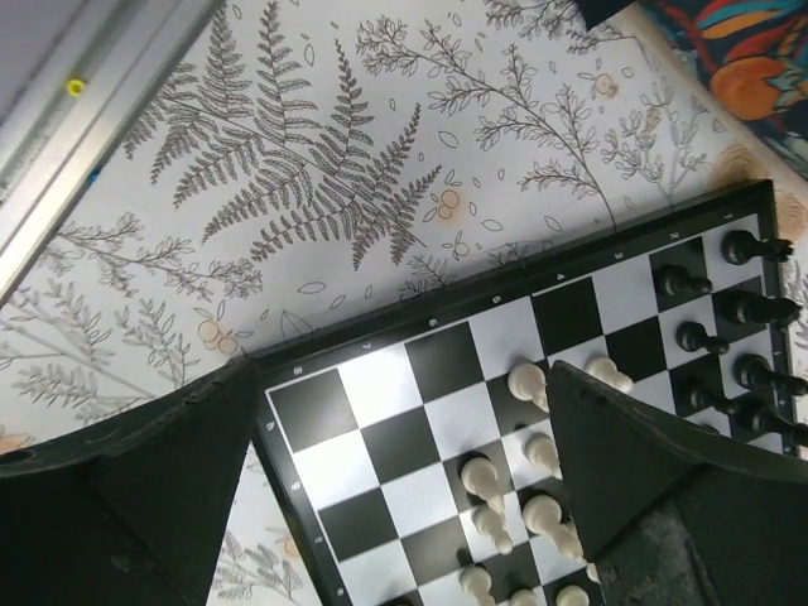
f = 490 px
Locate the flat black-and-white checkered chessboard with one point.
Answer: (379, 429)
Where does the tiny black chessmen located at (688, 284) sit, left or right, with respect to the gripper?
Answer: right
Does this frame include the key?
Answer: no
